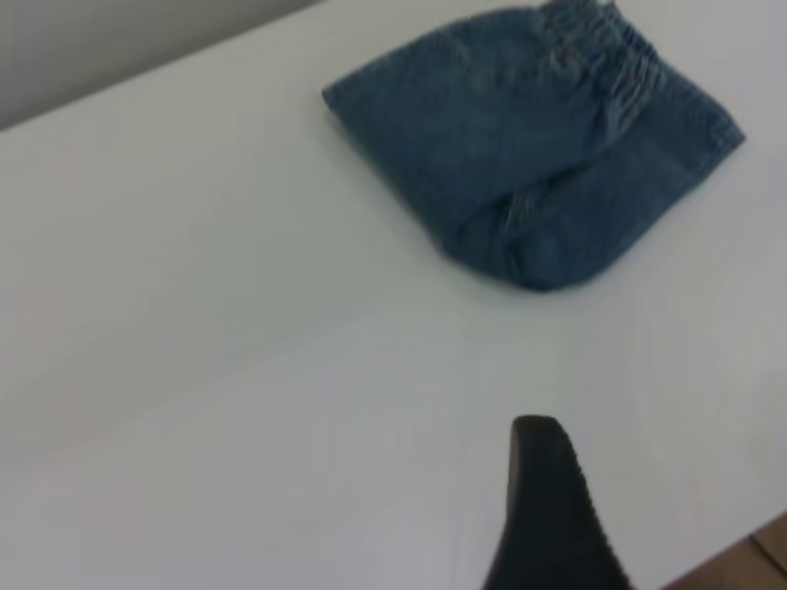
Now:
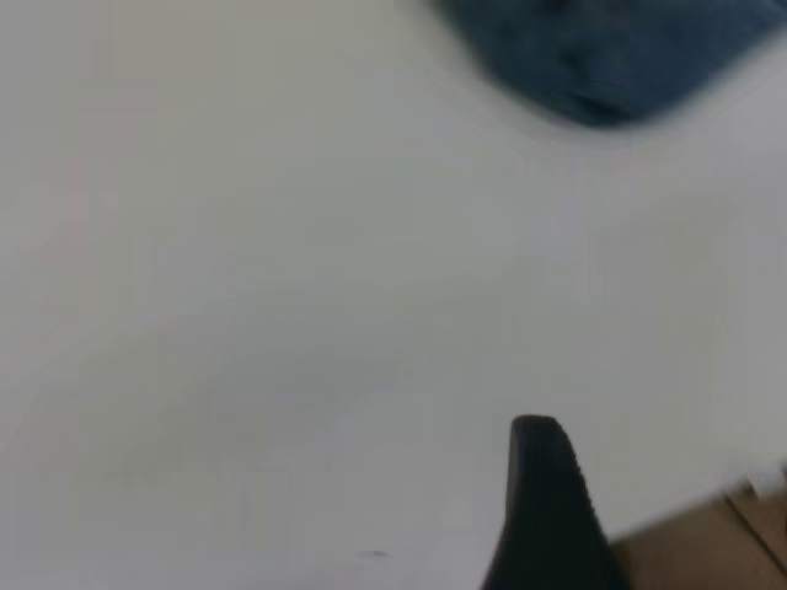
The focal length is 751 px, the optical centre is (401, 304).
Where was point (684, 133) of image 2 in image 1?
[601, 280]
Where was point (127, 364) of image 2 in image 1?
[174, 557]
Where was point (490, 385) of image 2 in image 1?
[468, 530]
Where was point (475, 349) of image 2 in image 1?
[453, 500]
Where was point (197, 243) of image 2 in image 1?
[215, 441]
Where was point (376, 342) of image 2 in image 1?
[372, 506]
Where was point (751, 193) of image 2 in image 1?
[662, 326]
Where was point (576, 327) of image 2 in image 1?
hidden
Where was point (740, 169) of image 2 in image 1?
[651, 305]
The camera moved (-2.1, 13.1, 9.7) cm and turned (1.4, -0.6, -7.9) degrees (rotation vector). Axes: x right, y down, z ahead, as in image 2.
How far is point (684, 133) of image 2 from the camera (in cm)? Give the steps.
Same point in image 1: (601, 280)
Lens distortion: small
Corrected for the turn = (601, 280) rotated by (-1.4, 0.6, 7.9) degrees = (610, 327)
Parallax in y = 327 - 133 = 194 px
Pixels from centre = 327 - 304 = 23 px
Depth = (focal length · move down - pixels from centre · move ahead) / parallax = (751 · 13.1 - 23 · 9.7) / 194 = (9838.1 - 223.1) / 194 = 9615 / 194 = 49.6 cm
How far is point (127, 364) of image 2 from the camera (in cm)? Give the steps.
Same point in image 1: (174, 557)
Lens distortion: small
Corrected for the turn = (174, 557) rotated by (-1.4, 0.6, 7.9) degrees = (147, 543)
Parallax in y = 543 - 364 = 179 px
Pixels from centre = 543 - 304 = 239 px
Depth = (focal length · move down - pixels from centre · move ahead) / parallax = (751 · 13.1 - 239 · 9.7) / 179 = (9838.1 - 2318.3) / 179 = 7519.8 / 179 = 42.0 cm
